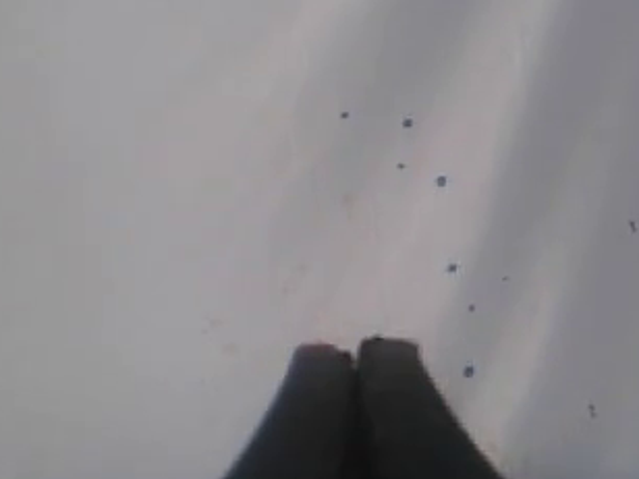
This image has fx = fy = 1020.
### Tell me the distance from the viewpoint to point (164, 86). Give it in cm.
91.5 centimeters.

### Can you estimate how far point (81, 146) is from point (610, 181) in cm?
48.1 centimeters.

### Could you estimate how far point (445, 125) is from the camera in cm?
90.9 centimeters.

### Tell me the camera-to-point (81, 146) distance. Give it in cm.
93.7 centimeters.

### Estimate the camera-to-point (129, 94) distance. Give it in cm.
91.9 centimeters.

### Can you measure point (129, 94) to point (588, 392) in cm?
50.9 centimeters.

